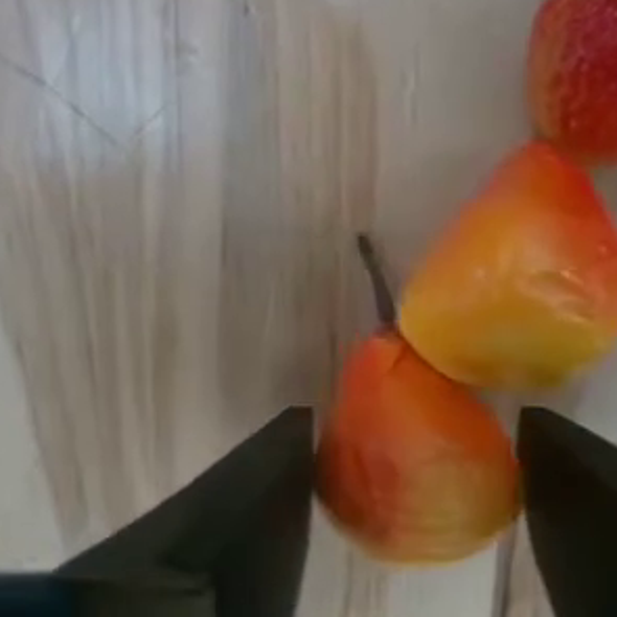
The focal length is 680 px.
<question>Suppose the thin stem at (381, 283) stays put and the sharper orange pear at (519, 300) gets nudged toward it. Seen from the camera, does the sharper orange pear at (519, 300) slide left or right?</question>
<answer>left</answer>
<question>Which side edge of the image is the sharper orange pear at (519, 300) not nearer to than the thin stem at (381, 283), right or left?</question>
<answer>left</answer>
